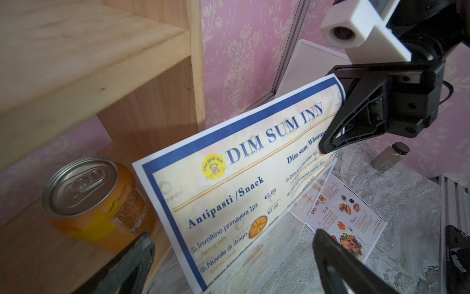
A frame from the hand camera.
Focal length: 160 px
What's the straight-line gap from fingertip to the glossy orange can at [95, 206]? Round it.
11 cm
